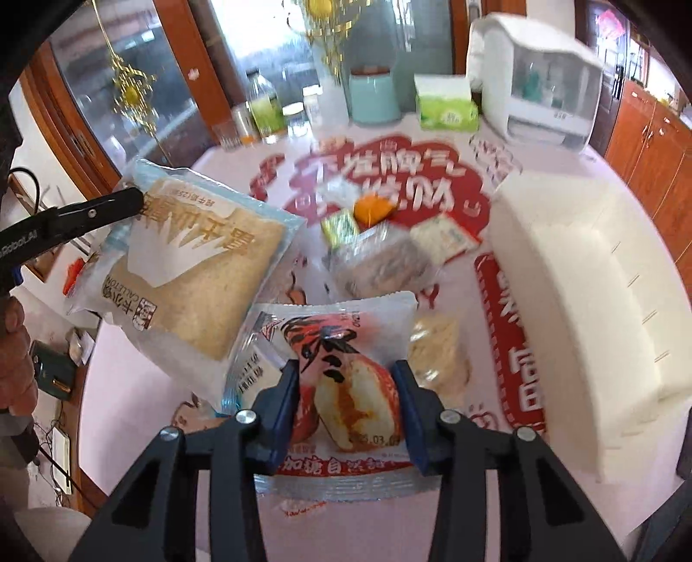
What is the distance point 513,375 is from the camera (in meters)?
0.210

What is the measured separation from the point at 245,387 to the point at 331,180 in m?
0.361

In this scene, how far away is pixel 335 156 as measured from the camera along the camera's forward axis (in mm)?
448

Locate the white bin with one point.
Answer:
(597, 303)

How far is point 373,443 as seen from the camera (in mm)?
90

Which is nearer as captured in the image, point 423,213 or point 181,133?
point 423,213

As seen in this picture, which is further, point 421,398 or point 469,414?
point 469,414

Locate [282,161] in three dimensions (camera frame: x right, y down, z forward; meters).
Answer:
(-0.132, -0.277, 0.476)

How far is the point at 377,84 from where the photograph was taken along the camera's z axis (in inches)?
16.13

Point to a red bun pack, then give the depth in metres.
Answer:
(342, 359), 0.100 metres

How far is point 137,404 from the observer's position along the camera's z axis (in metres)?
0.255

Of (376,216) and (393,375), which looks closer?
(393,375)

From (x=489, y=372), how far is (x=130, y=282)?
30.0 centimetres

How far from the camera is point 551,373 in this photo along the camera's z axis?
174mm

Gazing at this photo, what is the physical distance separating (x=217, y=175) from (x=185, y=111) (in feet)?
4.916

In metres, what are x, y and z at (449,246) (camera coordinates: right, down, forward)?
(0.117, -0.058, 0.283)

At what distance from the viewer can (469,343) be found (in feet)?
0.776

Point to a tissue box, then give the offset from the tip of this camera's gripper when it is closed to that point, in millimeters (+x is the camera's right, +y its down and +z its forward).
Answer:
(446,108), offset (204, -426, 286)

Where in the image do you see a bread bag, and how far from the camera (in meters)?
[190, 268], 0.138 meters

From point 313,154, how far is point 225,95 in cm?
36.9

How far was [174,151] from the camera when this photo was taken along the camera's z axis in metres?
1.220
